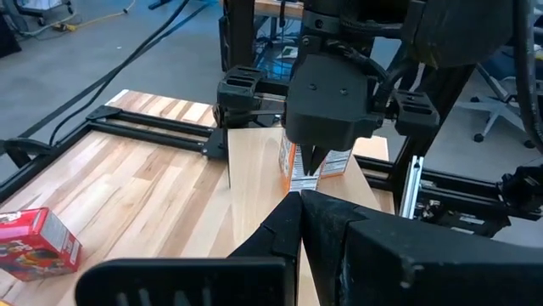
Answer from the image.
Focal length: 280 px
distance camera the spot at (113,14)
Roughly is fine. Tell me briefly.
Maybe 11 feet.

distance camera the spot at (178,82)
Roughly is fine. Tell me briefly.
Maybe 8 feet.

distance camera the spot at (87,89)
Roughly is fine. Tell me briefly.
Maybe 7 feet.

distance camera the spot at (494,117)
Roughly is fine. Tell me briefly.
Maybe 7 feet.

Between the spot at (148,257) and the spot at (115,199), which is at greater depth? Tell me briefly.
The spot at (115,199) sits farther back.

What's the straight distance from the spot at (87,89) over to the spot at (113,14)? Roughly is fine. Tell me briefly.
That's roughly 6 feet.

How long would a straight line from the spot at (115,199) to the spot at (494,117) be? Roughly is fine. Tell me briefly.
Roughly 9 feet.

